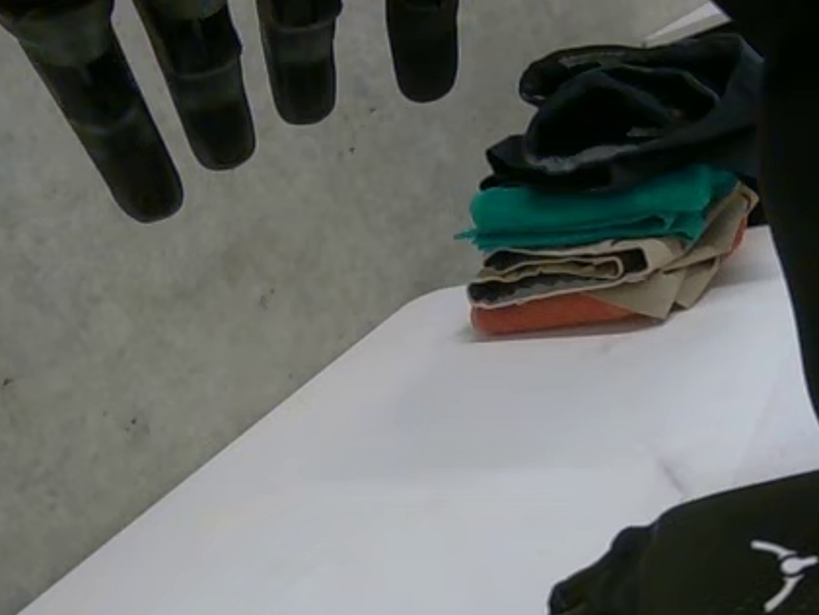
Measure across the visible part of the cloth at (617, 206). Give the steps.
Real size: about 20.0 cm
Edge pixels: (472, 214), (713, 202)
Size in pixels = sqrt((713 - 472)^2 + (214 - 202)^2) = 241 px
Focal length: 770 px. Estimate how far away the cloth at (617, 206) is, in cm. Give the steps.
Distance = focal length * real size / size in pixels = 770 * 20.0 / 241 = 63.9 cm
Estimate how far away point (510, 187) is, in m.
0.649
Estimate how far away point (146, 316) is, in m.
0.745
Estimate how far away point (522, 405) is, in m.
0.601
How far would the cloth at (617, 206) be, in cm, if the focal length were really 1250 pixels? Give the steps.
Distance = focal length * real size / size in pixels = 1250 * 20.0 / 241 = 103.7 cm
